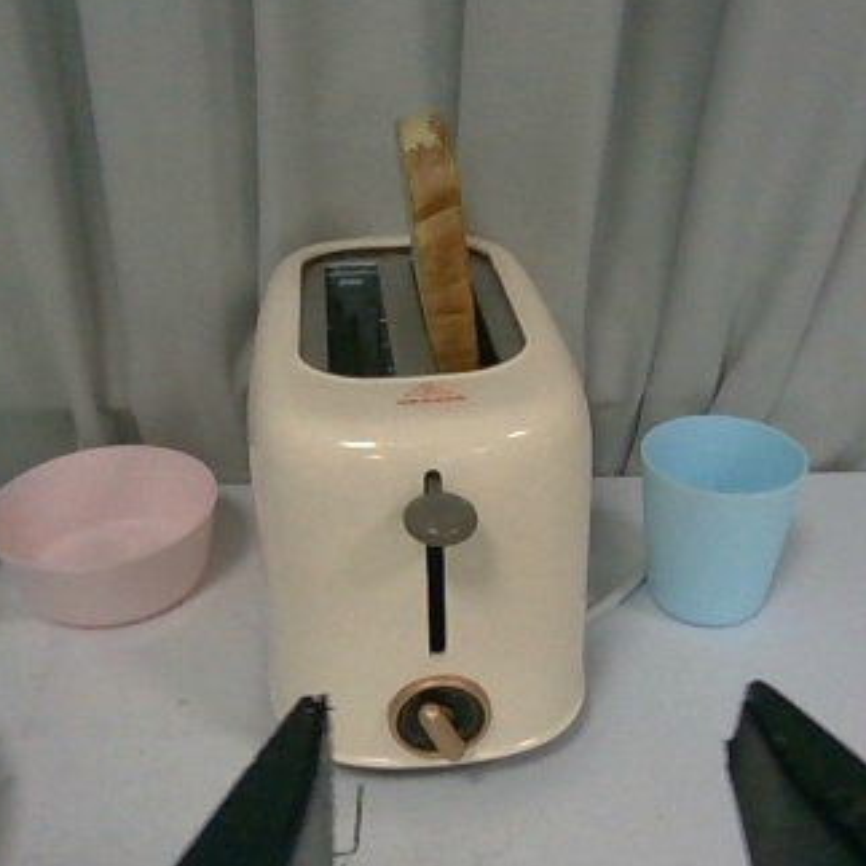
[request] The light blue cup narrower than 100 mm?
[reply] yes
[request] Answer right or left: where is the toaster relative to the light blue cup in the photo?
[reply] left
